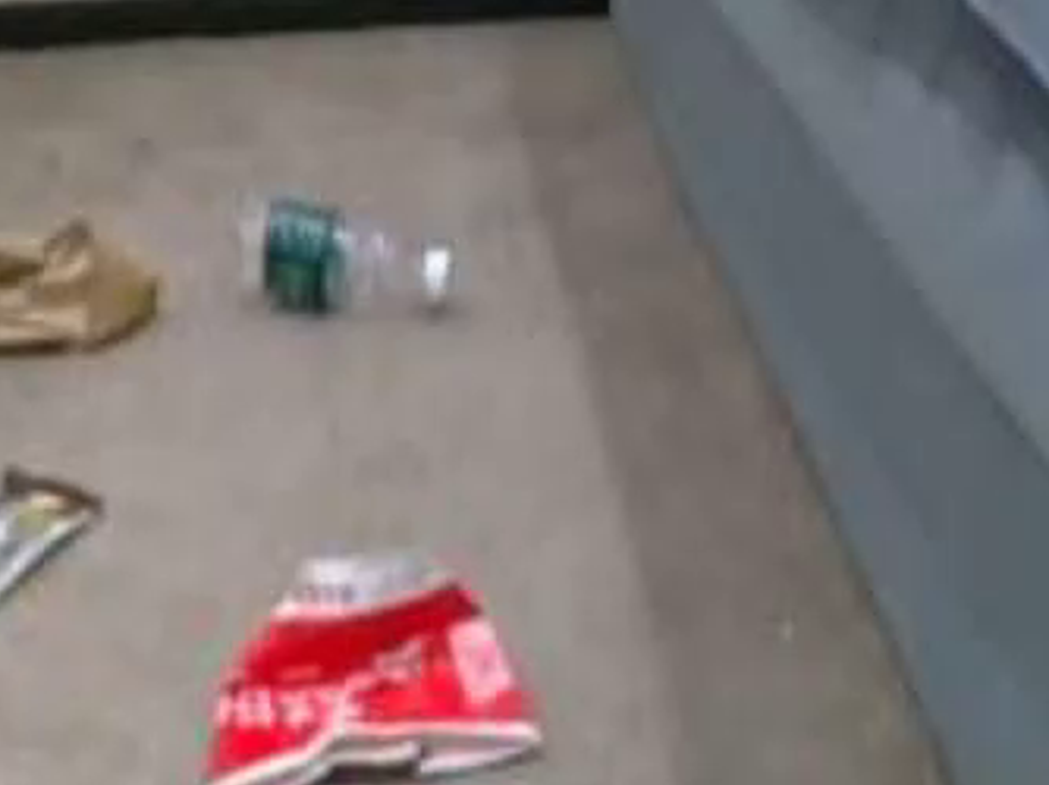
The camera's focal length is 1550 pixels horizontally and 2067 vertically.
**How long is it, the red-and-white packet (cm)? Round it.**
Around 15 cm

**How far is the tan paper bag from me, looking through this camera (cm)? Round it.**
Around 116 cm

